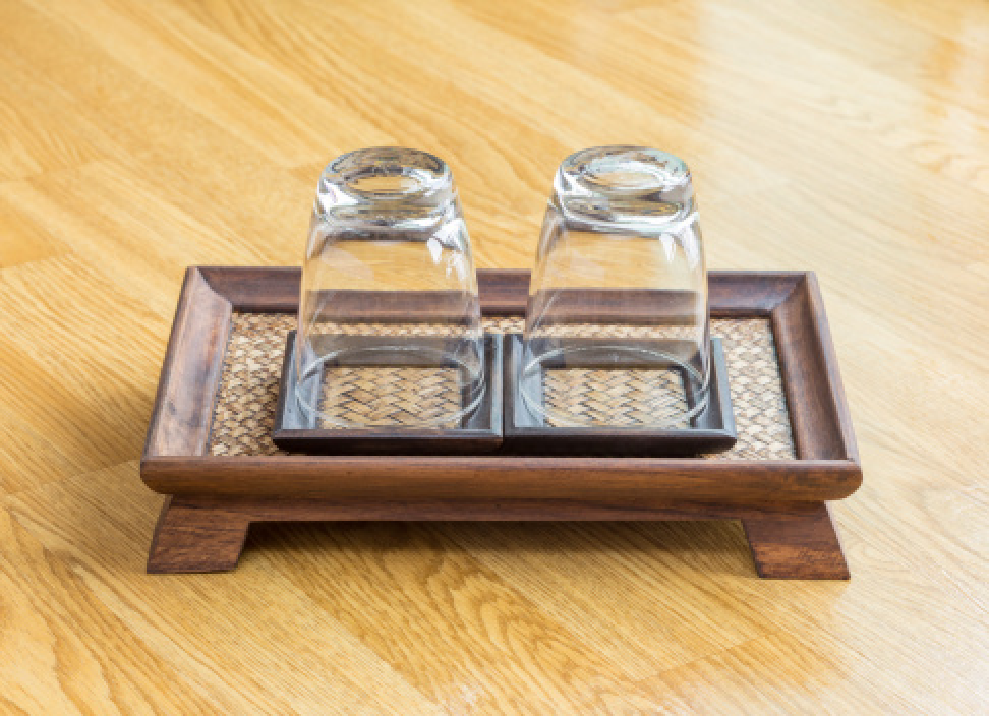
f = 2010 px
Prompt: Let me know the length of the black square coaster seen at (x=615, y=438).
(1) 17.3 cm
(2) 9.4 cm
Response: 2

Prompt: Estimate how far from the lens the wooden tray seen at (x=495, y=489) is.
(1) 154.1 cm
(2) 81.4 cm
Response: 2

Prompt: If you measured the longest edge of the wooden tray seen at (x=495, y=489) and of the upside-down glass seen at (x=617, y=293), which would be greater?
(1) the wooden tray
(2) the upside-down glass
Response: 1

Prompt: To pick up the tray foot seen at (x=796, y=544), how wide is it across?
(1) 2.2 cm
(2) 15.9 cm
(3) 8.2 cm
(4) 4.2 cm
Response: 4

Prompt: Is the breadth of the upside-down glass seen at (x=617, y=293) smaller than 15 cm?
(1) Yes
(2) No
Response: 1

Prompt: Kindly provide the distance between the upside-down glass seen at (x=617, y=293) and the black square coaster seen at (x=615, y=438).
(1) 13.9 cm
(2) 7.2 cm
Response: 2

